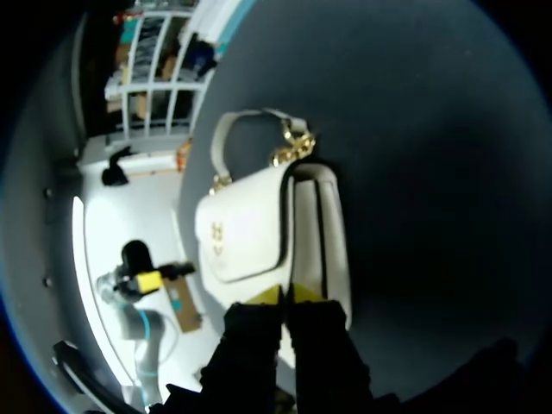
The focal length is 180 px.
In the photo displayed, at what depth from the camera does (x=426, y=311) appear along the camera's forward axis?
0.247ft

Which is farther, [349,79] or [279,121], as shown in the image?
[279,121]

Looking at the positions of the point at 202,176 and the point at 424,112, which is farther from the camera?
the point at 202,176

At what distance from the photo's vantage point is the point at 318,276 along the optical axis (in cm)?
11.5

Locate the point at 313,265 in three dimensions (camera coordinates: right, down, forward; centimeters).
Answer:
(1.9, 3.3, 11.6)

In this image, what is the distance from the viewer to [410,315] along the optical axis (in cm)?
8.3

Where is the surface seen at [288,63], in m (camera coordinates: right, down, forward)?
(0.003, -0.142, 0.129)

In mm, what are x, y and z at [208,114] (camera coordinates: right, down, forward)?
(-154, -203, 307)

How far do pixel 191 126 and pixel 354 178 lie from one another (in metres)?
3.830

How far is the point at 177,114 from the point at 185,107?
23.8 centimetres

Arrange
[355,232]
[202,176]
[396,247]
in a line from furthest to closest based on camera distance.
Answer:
1. [202,176]
2. [355,232]
3. [396,247]

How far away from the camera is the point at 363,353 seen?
0.113 m

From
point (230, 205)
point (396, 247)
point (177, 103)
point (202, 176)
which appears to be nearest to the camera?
point (396, 247)

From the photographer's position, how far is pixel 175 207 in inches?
99.24

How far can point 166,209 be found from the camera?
2415 millimetres

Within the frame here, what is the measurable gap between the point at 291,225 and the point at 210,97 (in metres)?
0.340

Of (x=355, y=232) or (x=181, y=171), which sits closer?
(x=355, y=232)

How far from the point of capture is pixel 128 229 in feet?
6.245

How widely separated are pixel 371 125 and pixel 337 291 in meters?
0.111

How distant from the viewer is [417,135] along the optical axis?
7.1 centimetres

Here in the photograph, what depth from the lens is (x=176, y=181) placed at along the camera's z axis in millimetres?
2713

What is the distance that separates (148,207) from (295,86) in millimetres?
2943

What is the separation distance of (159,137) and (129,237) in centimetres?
197.5
